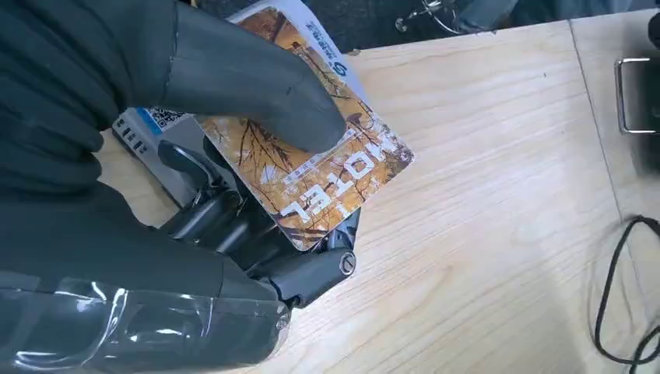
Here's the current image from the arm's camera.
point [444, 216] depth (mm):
248
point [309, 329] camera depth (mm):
201
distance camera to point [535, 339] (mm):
281
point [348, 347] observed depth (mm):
209
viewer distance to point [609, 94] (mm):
352
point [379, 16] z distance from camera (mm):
1010
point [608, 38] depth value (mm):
356
